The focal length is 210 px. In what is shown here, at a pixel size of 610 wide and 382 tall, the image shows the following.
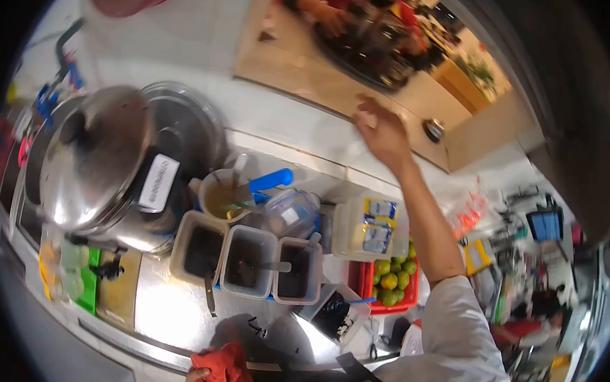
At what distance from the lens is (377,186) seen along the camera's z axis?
602 mm

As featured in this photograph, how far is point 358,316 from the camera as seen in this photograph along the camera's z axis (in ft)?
1.627

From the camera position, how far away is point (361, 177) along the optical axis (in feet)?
1.911

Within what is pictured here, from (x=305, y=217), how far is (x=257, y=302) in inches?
11.23

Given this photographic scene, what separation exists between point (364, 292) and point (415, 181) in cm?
44.0

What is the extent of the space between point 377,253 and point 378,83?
44.4 cm

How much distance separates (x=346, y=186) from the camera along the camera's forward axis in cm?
57.1

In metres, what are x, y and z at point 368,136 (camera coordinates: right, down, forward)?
(0.106, -0.091, 0.336)

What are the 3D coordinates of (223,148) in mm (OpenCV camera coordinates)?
(-199, -103, 484)

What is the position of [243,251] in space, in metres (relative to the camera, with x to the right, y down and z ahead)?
(-0.161, 0.157, 0.526)

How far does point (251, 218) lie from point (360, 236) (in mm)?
300

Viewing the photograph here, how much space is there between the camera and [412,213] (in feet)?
1.090

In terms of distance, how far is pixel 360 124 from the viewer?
1.142 ft

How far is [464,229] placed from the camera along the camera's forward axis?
1.732 feet

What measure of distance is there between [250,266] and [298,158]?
30.0 cm

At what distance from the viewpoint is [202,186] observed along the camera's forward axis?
0.418 metres

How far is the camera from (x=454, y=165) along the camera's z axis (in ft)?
1.618
